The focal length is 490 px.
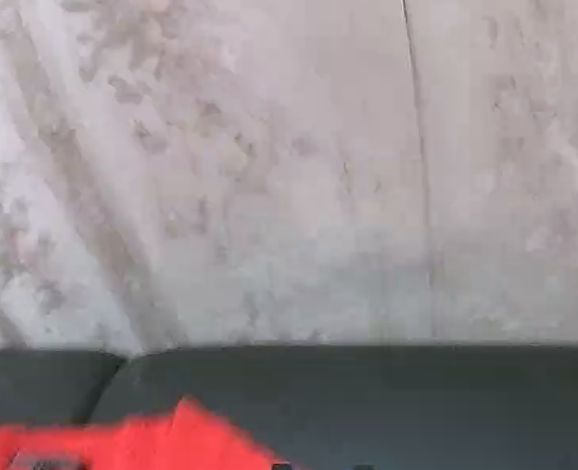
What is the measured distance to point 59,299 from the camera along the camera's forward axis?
1.082ft

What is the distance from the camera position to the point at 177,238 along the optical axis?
26.5cm

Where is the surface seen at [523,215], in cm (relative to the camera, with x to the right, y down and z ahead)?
(9.7, -1.2, 18.9)

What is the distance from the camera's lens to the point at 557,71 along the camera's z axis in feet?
0.50

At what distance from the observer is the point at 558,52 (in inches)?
5.88

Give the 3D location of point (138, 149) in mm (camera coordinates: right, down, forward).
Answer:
(-75, -46, 238)

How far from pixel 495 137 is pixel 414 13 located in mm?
57

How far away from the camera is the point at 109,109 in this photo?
0.749ft

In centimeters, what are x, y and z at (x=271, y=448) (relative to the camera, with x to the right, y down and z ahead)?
(-0.8, 9.5, 20.3)

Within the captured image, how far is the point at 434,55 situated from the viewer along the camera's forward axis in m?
0.17

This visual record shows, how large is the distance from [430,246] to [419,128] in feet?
0.19

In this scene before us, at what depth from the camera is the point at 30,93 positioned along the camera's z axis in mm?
235

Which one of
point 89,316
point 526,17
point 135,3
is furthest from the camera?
point 89,316

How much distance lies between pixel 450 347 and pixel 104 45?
0.22 m

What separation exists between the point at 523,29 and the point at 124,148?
190 mm

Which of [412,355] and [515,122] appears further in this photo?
[412,355]

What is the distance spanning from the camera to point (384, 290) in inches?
9.29

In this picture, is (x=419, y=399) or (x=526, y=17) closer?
(x=526, y=17)

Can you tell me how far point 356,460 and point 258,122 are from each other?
0.15 metres

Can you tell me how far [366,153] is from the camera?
199 millimetres

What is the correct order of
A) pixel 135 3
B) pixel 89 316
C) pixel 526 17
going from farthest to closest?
1. pixel 89 316
2. pixel 135 3
3. pixel 526 17

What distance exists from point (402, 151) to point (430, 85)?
0.103ft
